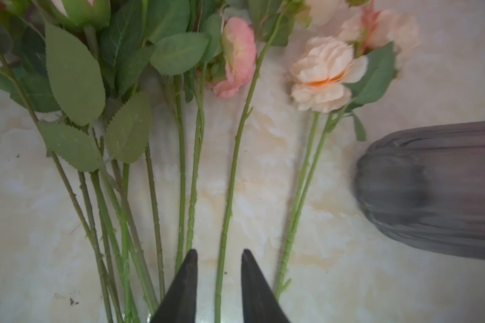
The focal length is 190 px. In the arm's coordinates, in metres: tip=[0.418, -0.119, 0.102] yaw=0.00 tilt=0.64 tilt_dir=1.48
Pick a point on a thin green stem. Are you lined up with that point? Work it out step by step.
Thin green stem: at (247, 110)
Where the gripper would land if lowered vertically: (209, 224)
Offset right in the image ≈ 0.038 m
Offset up in the image ≈ 0.108 m
Image right, in the arm's axes = (cos(yaw), sin(yaw)) = (cos(0.00), sin(0.00)) = (1.000, 0.000)
Image up, in the arm's axes = (-sin(yaw), cos(yaw)) = (0.000, 1.000)
Move = offset right × image right + offset up × image up = 0.038 × (1.000, 0.000) + 0.108 × (0.000, 1.000) = (0.038, 0.108) m
Goal = tip + move = (0.418, -0.119) + (0.038, 0.108) = (0.456, -0.011) m
Distance to move = √(0.038² + 0.108²) = 0.114 m
Lined up (within 0.02 m)? 0.114 ≥ 0.02, so no
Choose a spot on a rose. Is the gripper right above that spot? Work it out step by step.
Rose: at (327, 67)
Where the gripper would land if lowered vertically: (209, 224)
Offset right in the image ≈ 0.104 m
Offset up in the image ≈ 0.134 m
Image right, in the arm's axes = (cos(yaw), sin(yaw)) = (cos(0.00), sin(0.00)) = (1.000, 0.000)
Image up, in the arm's axes = (-sin(yaw), cos(yaw)) = (0.000, 1.000)
Move = offset right × image right + offset up × image up = 0.104 × (1.000, 0.000) + 0.134 × (0.000, 1.000) = (0.104, 0.134) m
Goal = tip + move = (0.418, -0.119) + (0.104, 0.134) = (0.522, 0.015) m
Distance to move = √(0.104² + 0.134²) = 0.170 m
Lined up (within 0.02 m)? 0.170 ≥ 0.02, so no
